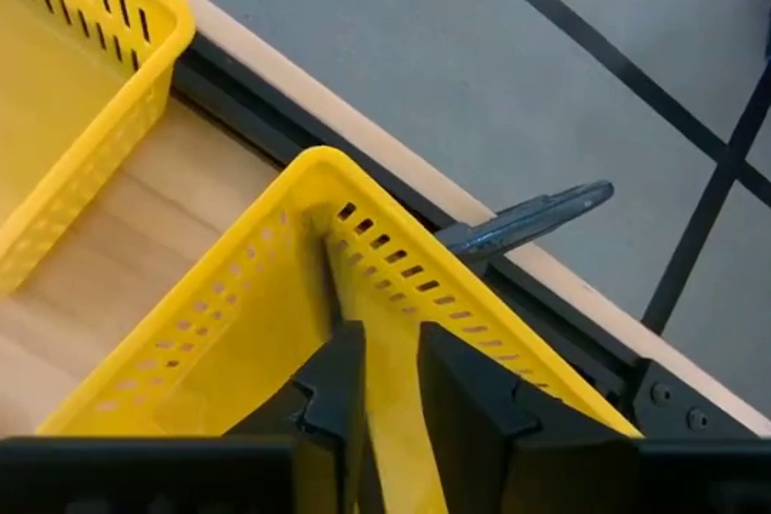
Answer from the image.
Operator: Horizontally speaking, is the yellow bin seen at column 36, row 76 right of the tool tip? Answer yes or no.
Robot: No.
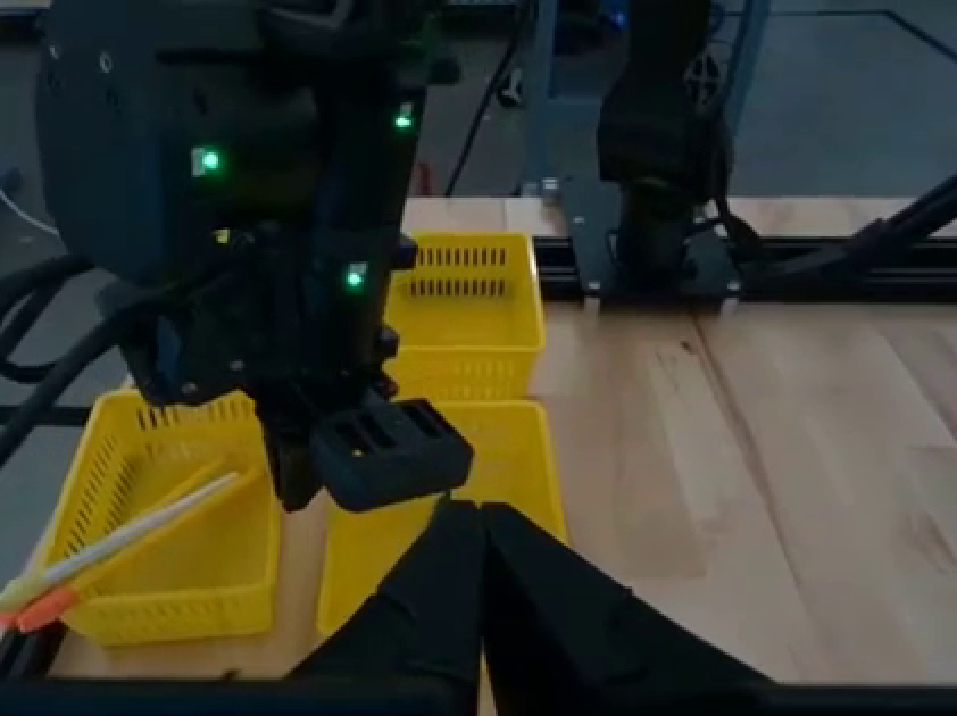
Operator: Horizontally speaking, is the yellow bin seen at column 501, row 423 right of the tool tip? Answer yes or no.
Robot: Yes.
